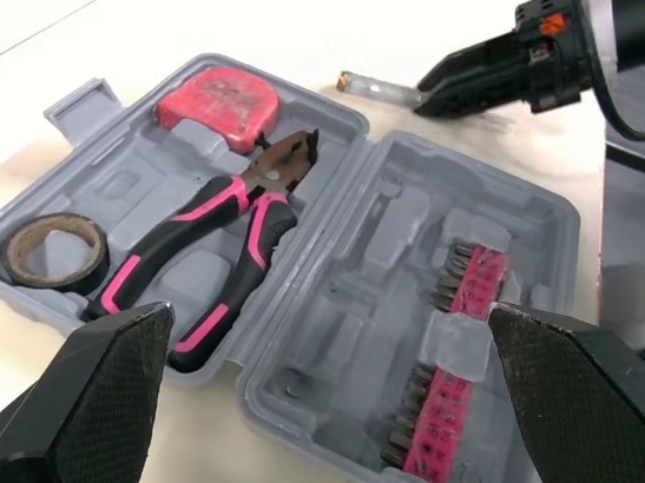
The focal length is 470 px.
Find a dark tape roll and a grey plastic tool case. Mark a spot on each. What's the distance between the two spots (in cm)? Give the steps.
Dark tape roll: pixel (31, 235), depth ≈ 20.7 cm
Grey plastic tool case: pixel (329, 338), depth ≈ 20.0 cm
Gap in the image plane ≈ 14.0 cm
Depth gap = 20.7 − 20.0 = 0.7 cm
Distance = √(gap in the image plane² + depth gap²) = √(14.0² + 0.7²) = 14.0 cm
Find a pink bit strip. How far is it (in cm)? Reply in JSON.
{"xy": [127, 268], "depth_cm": 19.6}
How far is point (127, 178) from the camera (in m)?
0.24
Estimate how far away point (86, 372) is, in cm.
6.6
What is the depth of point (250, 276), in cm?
20.7
